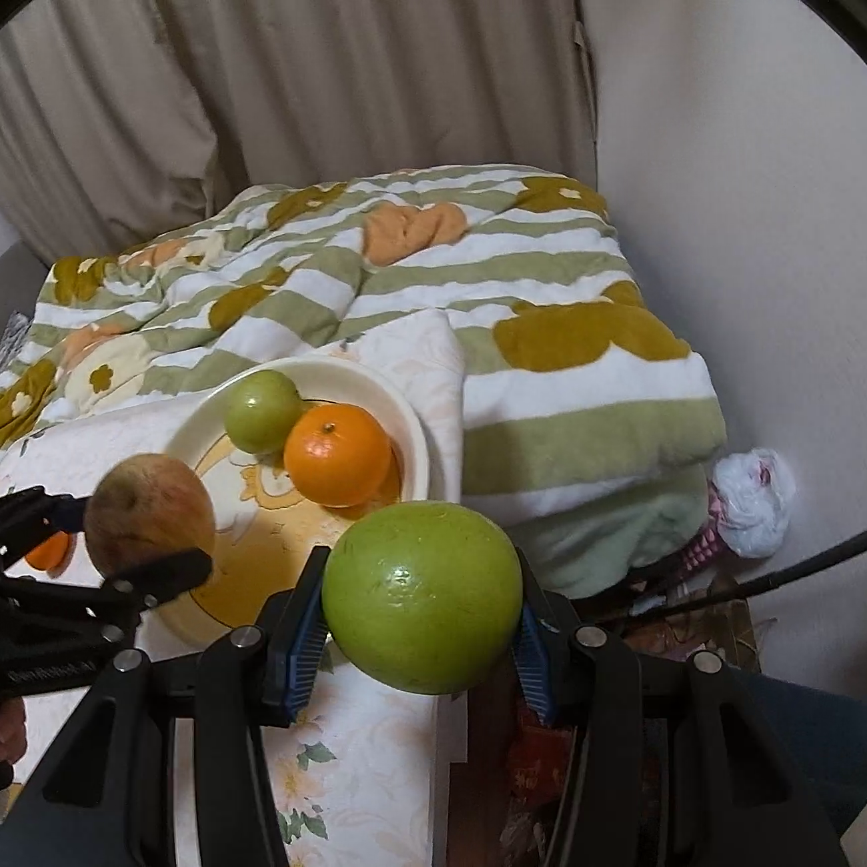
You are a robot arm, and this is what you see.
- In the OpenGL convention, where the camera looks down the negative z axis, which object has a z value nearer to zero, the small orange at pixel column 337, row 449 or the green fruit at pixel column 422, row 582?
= the green fruit
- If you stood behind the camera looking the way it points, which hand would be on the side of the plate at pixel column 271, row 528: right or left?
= left
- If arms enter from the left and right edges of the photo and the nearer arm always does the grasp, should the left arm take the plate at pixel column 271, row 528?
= yes
